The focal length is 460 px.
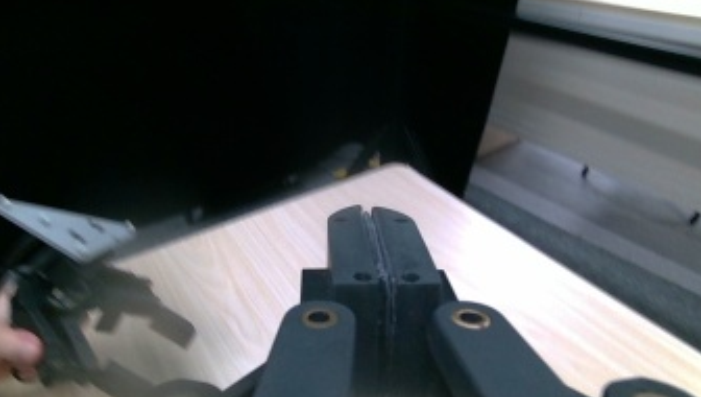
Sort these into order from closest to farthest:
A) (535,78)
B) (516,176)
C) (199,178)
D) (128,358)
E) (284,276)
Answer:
(128,358) → (284,276) → (199,178) → (535,78) → (516,176)

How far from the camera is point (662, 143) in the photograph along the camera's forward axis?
1.385 meters

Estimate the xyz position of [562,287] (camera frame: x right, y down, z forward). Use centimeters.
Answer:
(23.8, 10.1, 52.1)

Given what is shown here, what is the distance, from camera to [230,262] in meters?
0.559

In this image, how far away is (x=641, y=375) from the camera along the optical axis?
0.423 metres

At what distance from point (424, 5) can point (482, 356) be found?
1295mm

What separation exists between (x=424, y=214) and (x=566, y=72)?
1158 millimetres

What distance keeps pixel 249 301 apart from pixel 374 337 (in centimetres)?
45.0

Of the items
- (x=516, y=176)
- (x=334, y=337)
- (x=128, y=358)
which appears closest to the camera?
(x=334, y=337)

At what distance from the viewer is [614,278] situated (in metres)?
1.487

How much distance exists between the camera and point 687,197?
138.7 centimetres

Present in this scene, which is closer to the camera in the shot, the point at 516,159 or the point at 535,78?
the point at 535,78

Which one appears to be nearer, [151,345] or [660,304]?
[151,345]

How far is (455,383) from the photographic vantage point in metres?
0.061

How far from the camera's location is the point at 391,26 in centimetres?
118.3

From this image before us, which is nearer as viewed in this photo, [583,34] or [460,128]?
[583,34]

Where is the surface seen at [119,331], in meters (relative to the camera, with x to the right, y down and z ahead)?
(-0.247, 0.142, 0.466)

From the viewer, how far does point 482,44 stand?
1236mm

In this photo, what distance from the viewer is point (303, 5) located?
3.362ft

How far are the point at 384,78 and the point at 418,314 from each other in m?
1.221

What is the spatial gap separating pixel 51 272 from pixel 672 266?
176.0 centimetres

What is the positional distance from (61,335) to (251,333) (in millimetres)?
180

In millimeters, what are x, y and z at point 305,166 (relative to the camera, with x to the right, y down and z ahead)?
(-122, -86, 1220)
